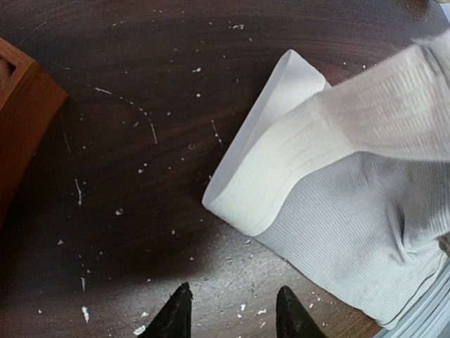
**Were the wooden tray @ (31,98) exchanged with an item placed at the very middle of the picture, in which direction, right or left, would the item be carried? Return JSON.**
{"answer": "left"}

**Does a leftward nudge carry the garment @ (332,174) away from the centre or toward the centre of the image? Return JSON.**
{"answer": "toward the centre"}

